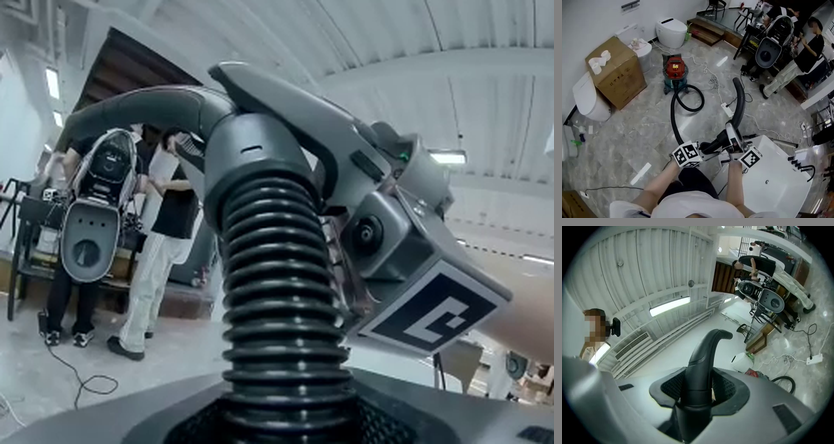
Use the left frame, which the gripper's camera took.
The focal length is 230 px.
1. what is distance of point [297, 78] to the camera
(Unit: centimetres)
243.9
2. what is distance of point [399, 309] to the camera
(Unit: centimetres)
9.0
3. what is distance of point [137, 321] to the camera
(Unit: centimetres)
136.7
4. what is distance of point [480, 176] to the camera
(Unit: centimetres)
259.0
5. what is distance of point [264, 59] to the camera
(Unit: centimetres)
228.6
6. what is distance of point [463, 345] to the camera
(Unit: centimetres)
199.2
